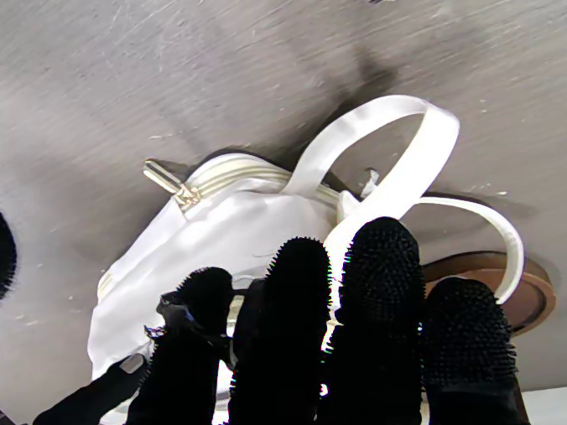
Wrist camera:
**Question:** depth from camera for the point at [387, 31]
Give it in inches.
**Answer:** 8.5 inches

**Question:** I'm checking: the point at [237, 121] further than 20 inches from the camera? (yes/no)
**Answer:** no

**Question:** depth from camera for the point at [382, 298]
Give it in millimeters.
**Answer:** 94 millimeters

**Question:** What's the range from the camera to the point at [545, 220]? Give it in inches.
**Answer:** 12.4 inches

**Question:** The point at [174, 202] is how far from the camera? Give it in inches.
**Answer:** 11.6 inches

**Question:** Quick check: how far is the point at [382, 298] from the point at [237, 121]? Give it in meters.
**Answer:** 0.183 meters

